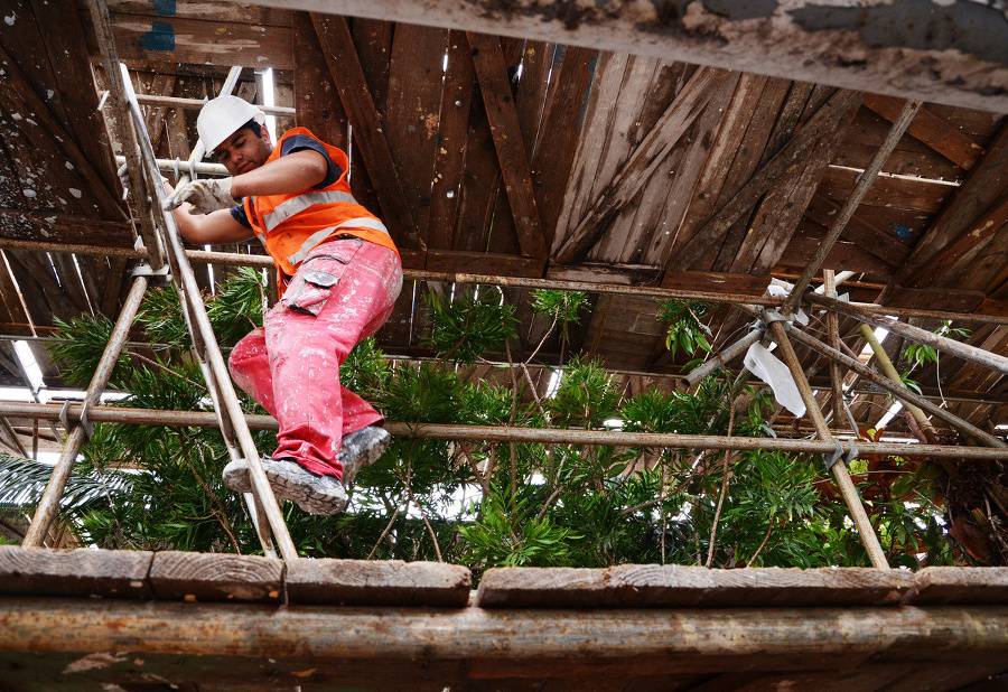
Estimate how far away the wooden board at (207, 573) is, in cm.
135.7
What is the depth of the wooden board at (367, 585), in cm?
141.5
